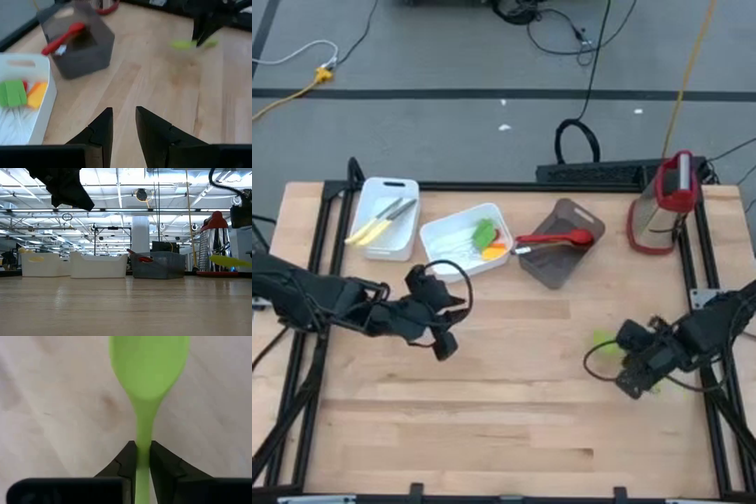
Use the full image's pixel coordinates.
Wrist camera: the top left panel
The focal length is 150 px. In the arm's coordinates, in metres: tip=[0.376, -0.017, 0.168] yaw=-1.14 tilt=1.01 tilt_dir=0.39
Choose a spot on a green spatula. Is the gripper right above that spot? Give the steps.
Green spatula: at (10, 92)
Spot straight below the gripper: (108, 162)
Offset right in the image: about -0.190 m
Offset up in the image: about 0.116 m
Image right, in the arm's axes = (cos(yaw), sin(yaw)) = (cos(-1.14), sin(-1.14)) = (0.418, -0.909)
Image up, in the arm's axes = (-sin(yaw), cos(yaw)) = (0.909, 0.418)
Move = offset right * image right + offset up * image up = -0.190 * (0.418, -0.909) + 0.116 * (0.909, 0.418) = (0.026, 0.221) m
Goal = tip + move = (0.376, -0.017) + (0.026, 0.221) = (0.402, 0.204) m
Distance to move = sqrt(0.026^2 + 0.221^2) = 0.223 m
Lined up (within 0.02 m)? 0.223 >= 0.02, so no
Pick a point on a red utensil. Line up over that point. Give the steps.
Red utensil: at (62, 38)
Spot straight below the gripper: (108, 162)
Offset right in the image: about -0.106 m
Offset up in the image: about 0.240 m
Image right, in the arm's axes = (cos(yaw), sin(yaw)) = (cos(-1.14), sin(-1.14)) = (0.418, -0.909)
Image up, in the arm's axes = (-sin(yaw), cos(yaw)) = (0.909, 0.418)
Move = offset right * image right + offset up * image up = -0.106 * (0.418, -0.909) + 0.240 * (0.909, 0.418) = (0.174, 0.197) m
Goal = tip + move = (0.376, -0.017) + (0.174, 0.197) = (0.550, 0.180) m
Distance to move = sqrt(0.174^2 + 0.197^2) = 0.263 m
Lined up before moving (within 0.02 m)? 0.263 >= 0.02, so no
